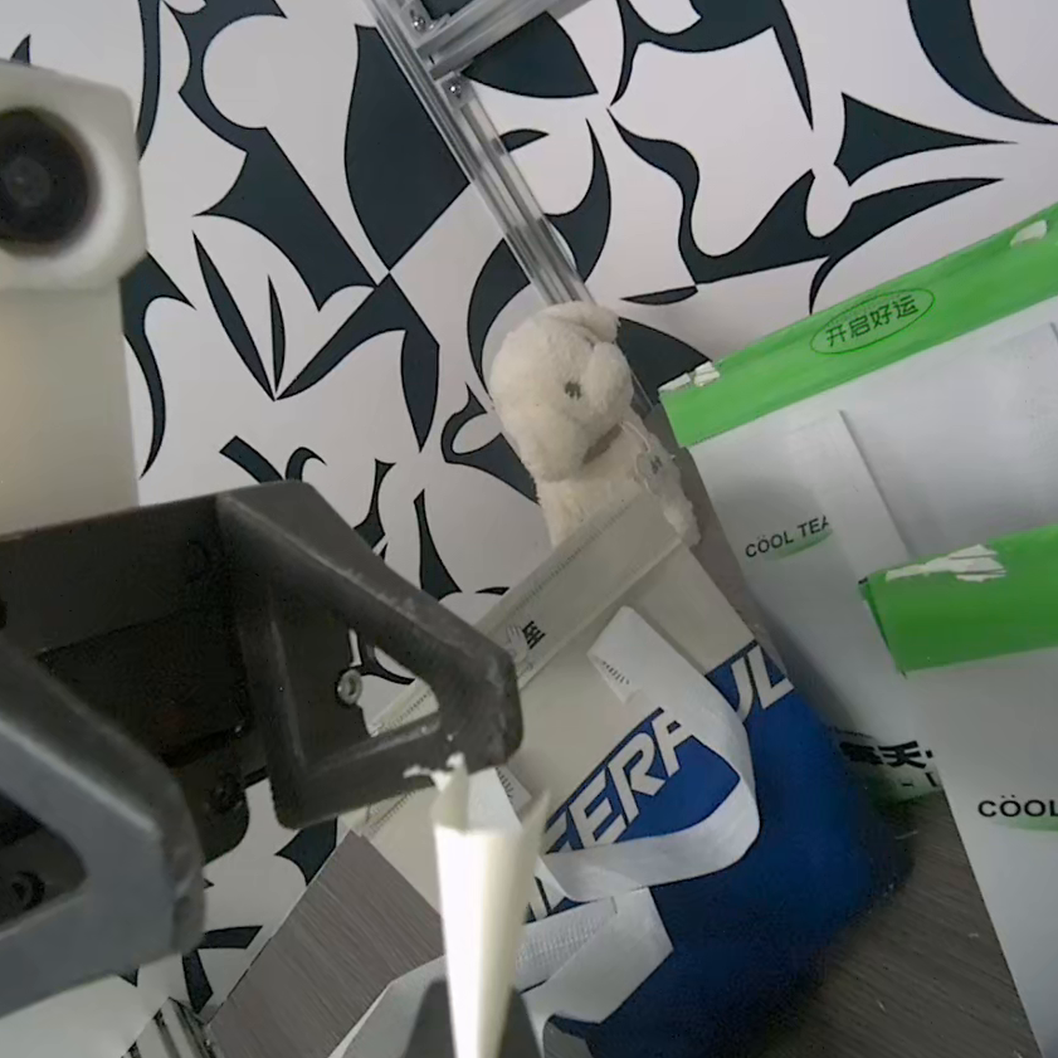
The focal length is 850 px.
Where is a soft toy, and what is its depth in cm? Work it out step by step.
Pixel: (559, 381)
Edges: (523, 463), (638, 418)
Span in the image = √((638 − 523)² + (463 − 418)²) = 123 px
Actual span ≈ 10.4 cm
Depth = focal length × actual span ÷ span in the image = 850 × 10.4 ÷ 123 = 71.9 cm
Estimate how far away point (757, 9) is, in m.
0.570
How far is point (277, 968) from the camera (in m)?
0.706
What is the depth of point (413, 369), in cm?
82.2
